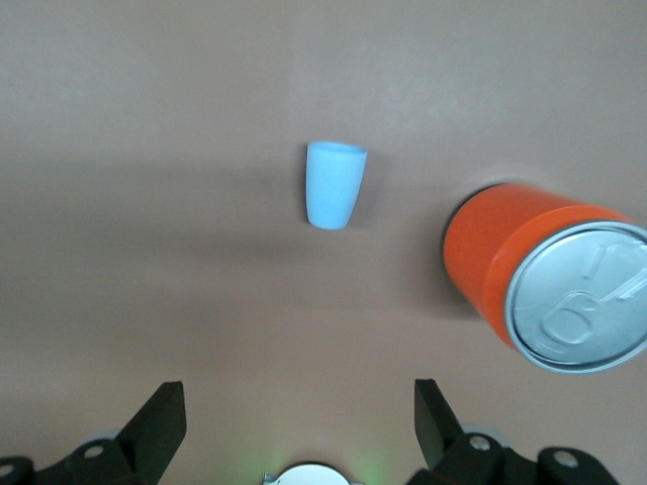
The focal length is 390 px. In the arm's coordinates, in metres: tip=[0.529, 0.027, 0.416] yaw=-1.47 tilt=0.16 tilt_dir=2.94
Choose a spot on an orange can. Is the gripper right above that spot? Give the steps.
Orange can: pixel (549, 265)
Spot straight below the gripper: (327, 215)
Error right in the picture ≈ 0.216 m
Error up in the picture ≈ -0.020 m
Picture right, in the arm's axes = (cos(yaw), sin(yaw)) = (cos(-1.47), sin(-1.47)) = (0.101, -0.995)
Picture up, in the arm's axes = (-sin(yaw), cos(yaw)) = (0.995, 0.101)
Move = error right * picture right + error up * picture up = 0.216 * (0.101, -0.995) + (-0.020) * (0.995, 0.101) = (0.002, -0.217) m
New position = tip + move = (0.529, 0.027) + (0.002, -0.217) = (0.531, -0.190) m
Length of the move = sqrt(0.002^2 + (-0.217)^2) = 0.217 m
Lined up (within 0.02 m)? 0.217 >= 0.02, so no
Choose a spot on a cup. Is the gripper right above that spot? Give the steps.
Cup: pixel (334, 164)
Spot straight below the gripper: (327, 215)
Error right in the picture ≈ 0.009 m
Error up in the picture ≈ 0.067 m
Picture right, in the arm's axes = (cos(yaw), sin(yaw)) = (cos(-1.47), sin(-1.47)) = (0.101, -0.995)
Picture up, in the arm's axes = (-sin(yaw), cos(yaw)) = (0.995, 0.101)
Move = error right * picture right + error up * picture up = 0.009 * (0.101, -0.995) + 0.067 * (0.995, 0.101) = (0.068, -0.002) m
New position = tip + move = (0.529, 0.027) + (0.068, -0.002) = (0.597, 0.025) m
Length of the move = sqrt(0.068^2 + (-0.002)^2) = 0.068 m
Lined up (within 0.02 m)? 0.068 >= 0.02, so no
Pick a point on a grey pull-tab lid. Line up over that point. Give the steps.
Grey pull-tab lid: pixel (576, 303)
Spot straight below the gripper: (327, 215)
Error right in the picture ≈ 0.248 m
Error up in the picture ≈ -0.060 m
Picture right, in the arm's axes = (cos(yaw), sin(yaw)) = (cos(-1.47), sin(-1.47)) = (0.101, -0.995)
Picture up, in the arm's axes = (-sin(yaw), cos(yaw)) = (0.995, 0.101)
Move = error right * picture right + error up * picture up = 0.248 * (0.101, -0.995) + (-0.060) * (0.995, 0.101) = (-0.035, -0.253) m
New position = tip + move = (0.529, 0.027) + (-0.035, -0.253) = (0.494, -0.226) m
Length of the move = sqrt((-0.035)^2 + (-0.253)^2) = 0.255 m
Already lined up (within 0.02 m)? 0.255 >= 0.02, so no
